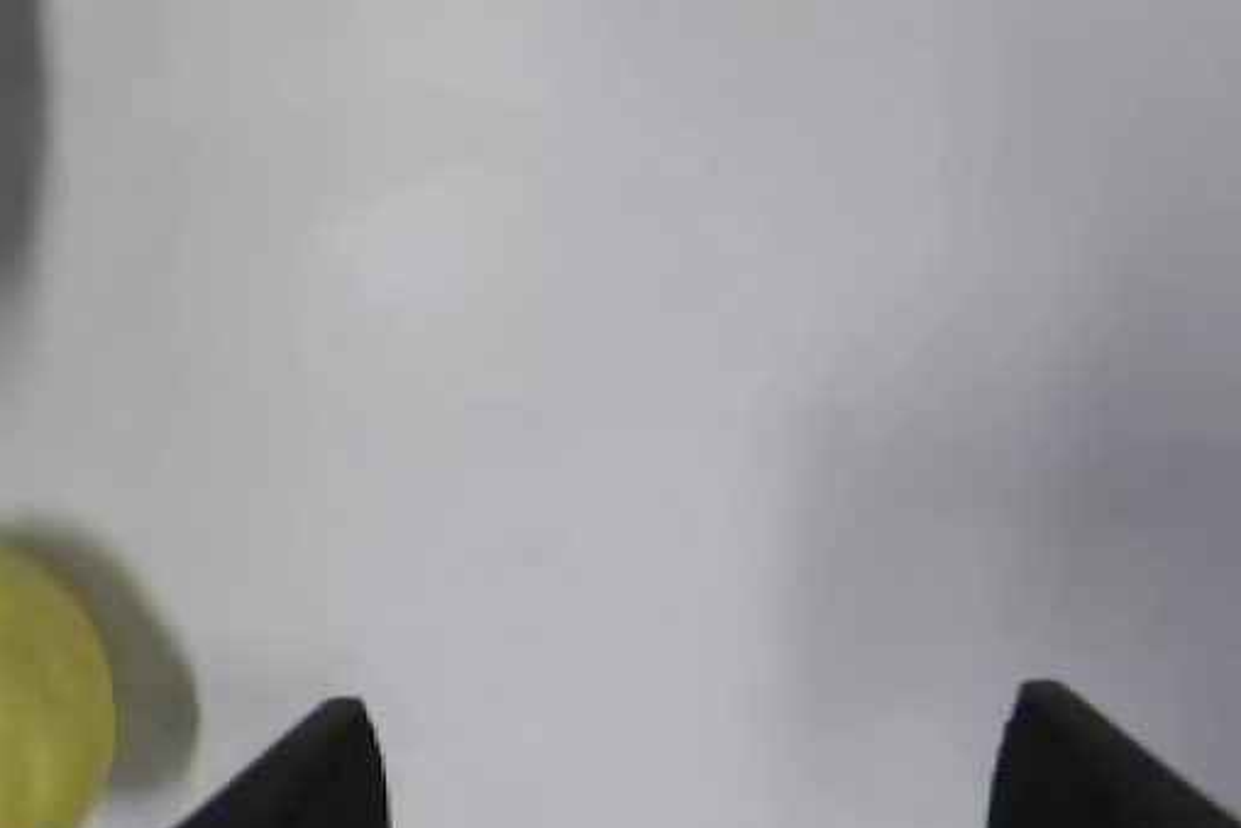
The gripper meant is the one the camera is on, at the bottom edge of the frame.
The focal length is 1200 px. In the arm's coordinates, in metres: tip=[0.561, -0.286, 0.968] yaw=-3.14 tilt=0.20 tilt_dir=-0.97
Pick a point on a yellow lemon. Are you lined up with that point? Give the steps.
Yellow lemon: pixel (6, 697)
Where the gripper would land: (762, 457)
Error right in the image ≈ -0.163 m
Error up in the image ≈ -0.046 m
Image right, in the arm's axes = (cos(yaw), sin(yaw)) = (cos(-3.14), sin(-3.14)) = (-1.000, -0.002)
Image up, in the arm's axes = (-sin(yaw), cos(yaw)) = (0.002, -1.000)
Move = error right * image right + error up * image up = -0.163 * (-1.000, -0.002) + (-0.046) * (0.002, -1.000) = (0.163, 0.046) m
Target = tip + move = (0.561, -0.286) + (0.163, 0.046) = (0.724, -0.240) m
Distance to move = sqrt(0.163^2 + 0.046^2) = 0.169 m
Lined up (within 0.02 m)? 0.169 >= 0.02, so no
